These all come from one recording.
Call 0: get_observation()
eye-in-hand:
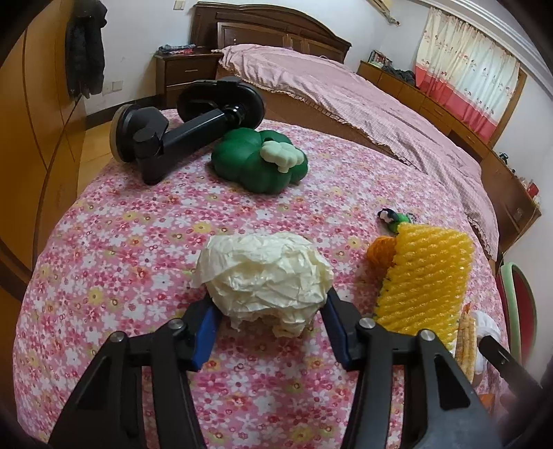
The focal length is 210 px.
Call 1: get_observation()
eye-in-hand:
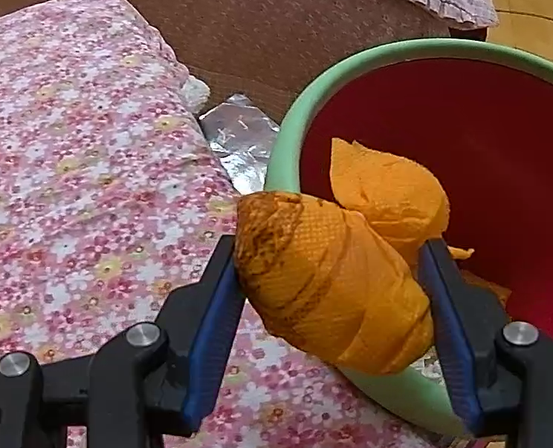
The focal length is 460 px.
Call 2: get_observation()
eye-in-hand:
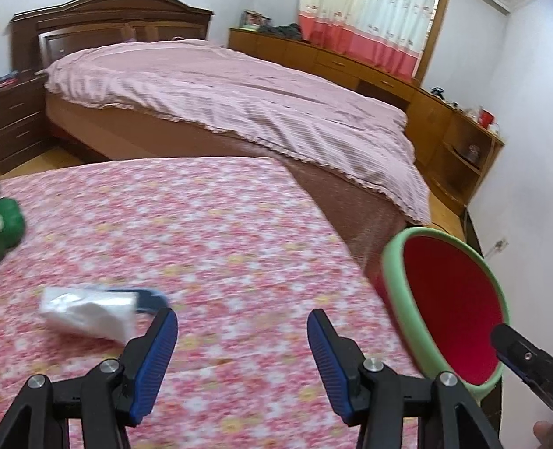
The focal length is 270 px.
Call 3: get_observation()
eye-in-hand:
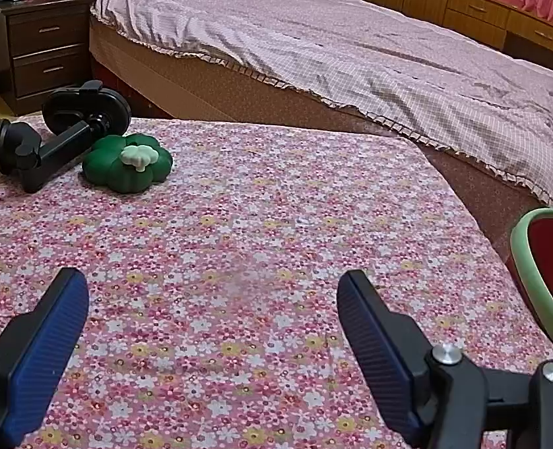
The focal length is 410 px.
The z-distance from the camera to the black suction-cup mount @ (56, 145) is 362 mm.
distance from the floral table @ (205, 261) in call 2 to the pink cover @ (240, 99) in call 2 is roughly 774 mm
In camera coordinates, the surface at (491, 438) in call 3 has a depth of 237 mm.
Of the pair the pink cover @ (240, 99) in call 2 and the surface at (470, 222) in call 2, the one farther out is the surface at (470, 222) in call 2.
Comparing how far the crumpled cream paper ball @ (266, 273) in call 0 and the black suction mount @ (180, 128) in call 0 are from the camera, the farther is the black suction mount.
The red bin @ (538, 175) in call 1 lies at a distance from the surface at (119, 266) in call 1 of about 291 mm.
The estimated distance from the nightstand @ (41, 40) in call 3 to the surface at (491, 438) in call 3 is 1894 mm.
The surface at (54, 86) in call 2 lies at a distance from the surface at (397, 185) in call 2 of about 1664 mm.
